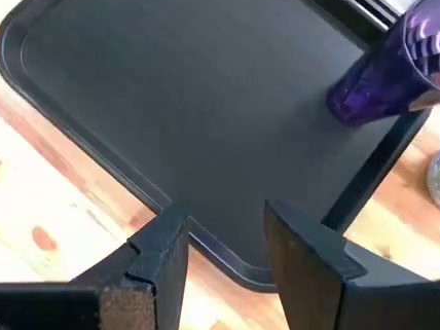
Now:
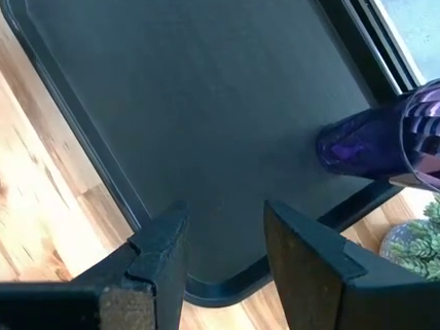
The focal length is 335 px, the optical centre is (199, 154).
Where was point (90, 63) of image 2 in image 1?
[97, 100]
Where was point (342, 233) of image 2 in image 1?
[385, 180]
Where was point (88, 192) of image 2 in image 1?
[133, 219]
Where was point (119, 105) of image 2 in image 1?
[135, 129]
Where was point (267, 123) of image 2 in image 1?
[276, 101]
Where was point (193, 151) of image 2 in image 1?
[217, 149]
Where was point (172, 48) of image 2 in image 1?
[165, 63]
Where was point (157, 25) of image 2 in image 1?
[145, 47]
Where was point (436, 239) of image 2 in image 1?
out of view
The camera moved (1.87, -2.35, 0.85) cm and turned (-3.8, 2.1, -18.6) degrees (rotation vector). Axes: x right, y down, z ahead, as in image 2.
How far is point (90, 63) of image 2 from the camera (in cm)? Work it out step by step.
Match in image 1: (97, 100)
Lens distortion: small
Without the rotation = (97, 100) rotated by (3.8, -2.1, 18.6) degrees = (109, 44)
Disparity in x = 109 - 90 = 19 px
Pixels from centre = 109 - 199 = -90 px
Depth = (focal length * move right - pixels from centre * move ahead) / disparity = (335 * 1.87 - (-90) * 0.85) / 19 = (626.45 - (-76.5)) / 19 = 702.95 / 19 = 37.0 cm
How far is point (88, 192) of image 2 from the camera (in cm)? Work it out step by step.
Match in image 1: (133, 219)
Lens distortion: small
Without the rotation = (133, 219) rotated by (3.8, -2.1, 18.6) degrees = (107, 171)
Disparity in y = 171 - 192 = -21 px
Pixels from centre = 171 - 154 = 17 px
Depth = (focal length * move down - pixels from centre * move ahead) / disparity = (335 * (-2.35) - 17 * 0.85) / (-21) = (-787.25 - 14.45) / (-21) = -801.7 / (-21) = 38.2 cm
